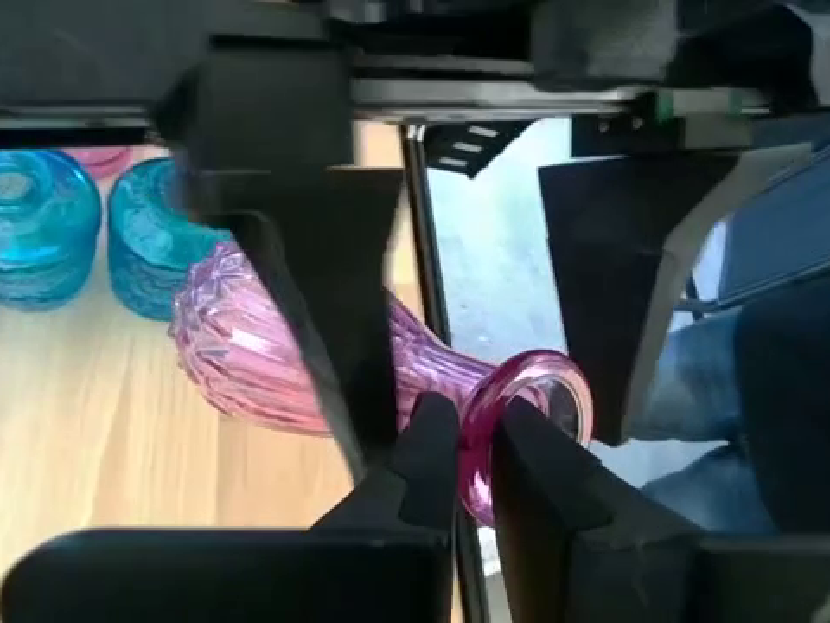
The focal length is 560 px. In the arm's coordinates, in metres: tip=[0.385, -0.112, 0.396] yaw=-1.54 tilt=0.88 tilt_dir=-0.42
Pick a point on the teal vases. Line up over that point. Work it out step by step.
Teal vases: at (12, 217)
Going straight down, the gripper lands at: (227, 513)
Offset right in the picture ≈ -0.120 m
Offset up in the picture ≈ 0.110 m
Picture right, in the arm's axes = (cos(yaw), sin(yaw)) = (cos(-1.54), sin(-1.54)) = (0.031, -1.000)
Picture up, in the arm's axes = (-sin(yaw), cos(yaw)) = (1.000, 0.031)
Move = offset right × picture right + offset up × picture up = -0.120 × (0.031, -1.000) + 0.110 × (1.000, 0.031) = (0.106, 0.123) m
Goal = tip + move = (0.385, -0.112) + (0.106, 0.123) = (0.491, 0.011) m
Length of the move = √(0.106² + 0.123²) = 0.162 m
Lined up to begin with (within 0.02 m)? 0.162 ≥ 0.02, so no
